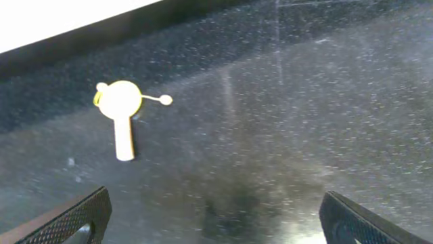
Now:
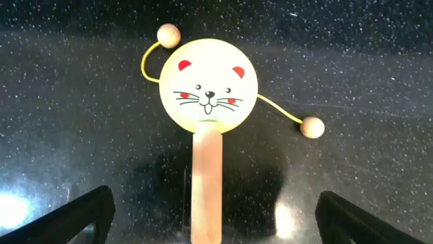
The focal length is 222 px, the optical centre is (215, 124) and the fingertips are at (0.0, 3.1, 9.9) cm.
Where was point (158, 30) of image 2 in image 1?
[97, 86]
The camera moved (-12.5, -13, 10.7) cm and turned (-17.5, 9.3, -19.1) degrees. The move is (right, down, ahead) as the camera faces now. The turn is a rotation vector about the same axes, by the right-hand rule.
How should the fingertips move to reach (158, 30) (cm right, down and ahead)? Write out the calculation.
Match in image 1: (97, 86)
Lens distortion: small
Corrected for the turn = (97, 86) rotated by (17.5, -9.3, 19.1) degrees = (62, -54)
Shift in x = 62 - 158 = -96 px
Pixels from centre = 62 - 215 = -153 px
Depth = (focal length * move right - pixels from centre * move ahead) / shift = (222 * (-12.5) - (-153) * 10.7) / (-96) = (-2775 - (-1637.1)) / (-96) = -1137.9 / (-96) = 11.9 cm
Right of the camera = (x - centre x) * depth / focal length = (158 - 215) * 11.9 / 222 = -3.1 cm
Down from the camera = (y - centre y) * depth / focal length = (30 - 124) * 11.9 / 222 = -5.0 cm
Offset = (right, down, depth) - fingertips = (-3.1, -5.0, 11.9) - (0.0, 3.1, 9.9) = (-3.1, -8.1, 2.0) cm
Would closing now pinch that exact spot? no
